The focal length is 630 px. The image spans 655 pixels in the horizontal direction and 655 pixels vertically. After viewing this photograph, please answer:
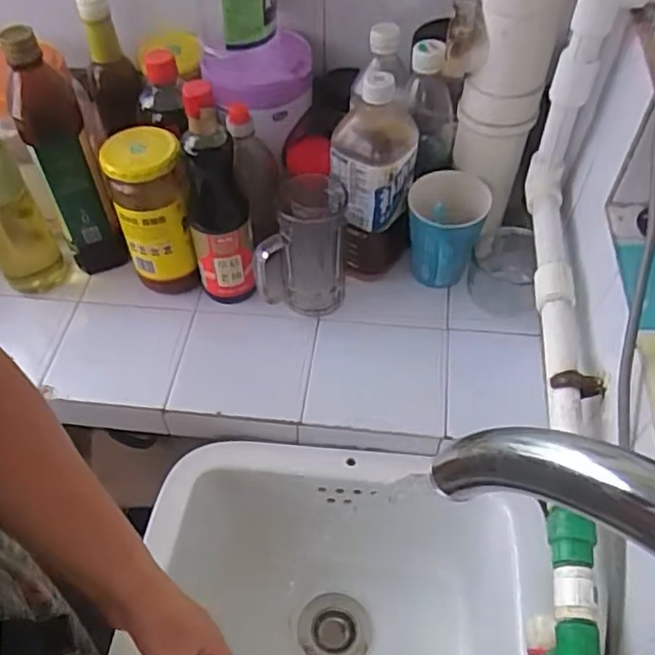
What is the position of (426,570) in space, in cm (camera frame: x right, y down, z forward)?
(12.0, 29.5, 72.8)

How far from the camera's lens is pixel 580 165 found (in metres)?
0.672

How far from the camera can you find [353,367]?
78.4cm

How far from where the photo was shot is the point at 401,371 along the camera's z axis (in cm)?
77.6

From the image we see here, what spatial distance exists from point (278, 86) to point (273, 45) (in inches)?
1.66

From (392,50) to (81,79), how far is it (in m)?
0.393

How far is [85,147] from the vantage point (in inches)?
27.93

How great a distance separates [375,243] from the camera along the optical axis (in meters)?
0.774

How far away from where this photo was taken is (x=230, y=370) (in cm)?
79.5

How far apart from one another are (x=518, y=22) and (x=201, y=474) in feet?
1.716

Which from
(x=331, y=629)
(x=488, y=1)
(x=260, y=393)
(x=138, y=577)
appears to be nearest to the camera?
(x=138, y=577)

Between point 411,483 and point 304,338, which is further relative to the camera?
point 304,338

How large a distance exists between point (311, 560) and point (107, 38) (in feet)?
2.117

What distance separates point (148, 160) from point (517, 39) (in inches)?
14.45

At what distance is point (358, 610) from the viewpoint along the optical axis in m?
0.729

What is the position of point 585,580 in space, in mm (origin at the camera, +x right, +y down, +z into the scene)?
(183, 181, 433)

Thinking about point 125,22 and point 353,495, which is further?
point 125,22

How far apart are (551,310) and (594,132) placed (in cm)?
17.7

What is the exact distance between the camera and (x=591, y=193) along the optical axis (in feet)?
2.240

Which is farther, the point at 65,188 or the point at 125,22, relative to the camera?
the point at 125,22

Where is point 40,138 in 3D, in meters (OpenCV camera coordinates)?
(-0.310, -0.196, 0.699)

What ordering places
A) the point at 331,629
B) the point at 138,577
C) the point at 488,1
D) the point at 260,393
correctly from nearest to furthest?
the point at 138,577 < the point at 488,1 < the point at 331,629 < the point at 260,393

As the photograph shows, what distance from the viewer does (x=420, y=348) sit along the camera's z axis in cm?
76.0
